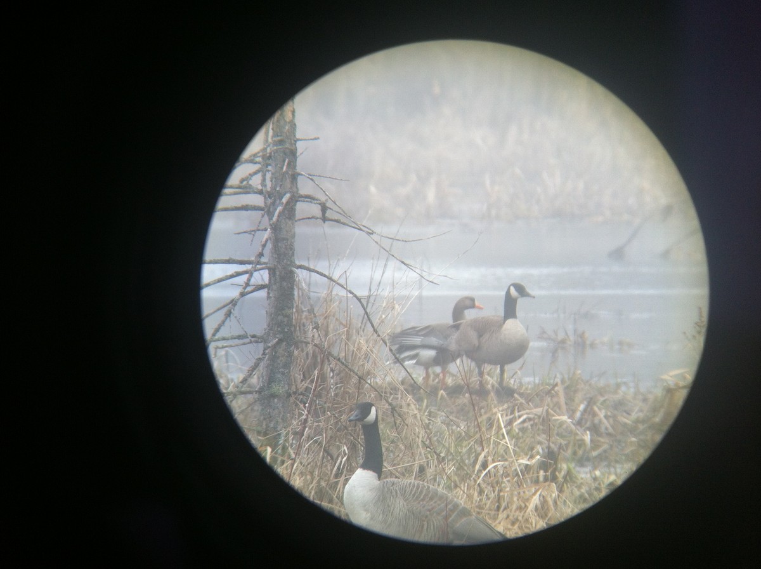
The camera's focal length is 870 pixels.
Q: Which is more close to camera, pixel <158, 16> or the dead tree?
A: It's pixel <158, 16>.
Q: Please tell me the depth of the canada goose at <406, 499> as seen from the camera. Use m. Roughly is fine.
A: That's 3.7 metres.
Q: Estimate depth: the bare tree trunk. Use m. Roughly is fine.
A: Roughly 4.1 metres.
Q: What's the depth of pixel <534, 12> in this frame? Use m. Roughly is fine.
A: I'd say 3.3 metres.
